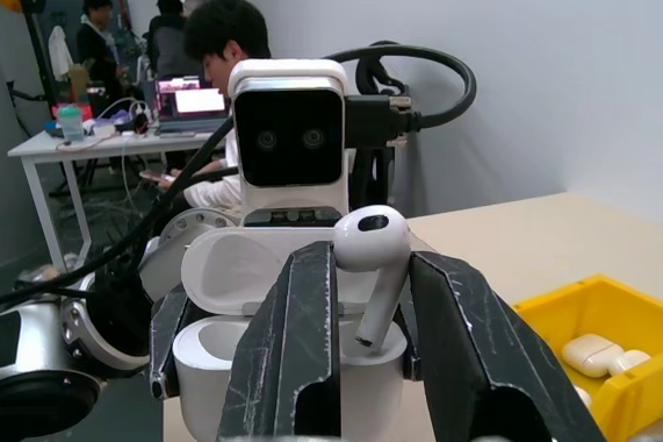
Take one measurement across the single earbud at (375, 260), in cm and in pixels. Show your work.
Actual size ≈ 2.7 cm
Edges: (363, 208), (391, 322)
Size in the image = sqrt((391 - 363)^2 + (322 - 208)^2) = 117 px
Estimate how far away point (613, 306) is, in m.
0.414
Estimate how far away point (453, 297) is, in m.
0.073
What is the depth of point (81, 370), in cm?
27.0
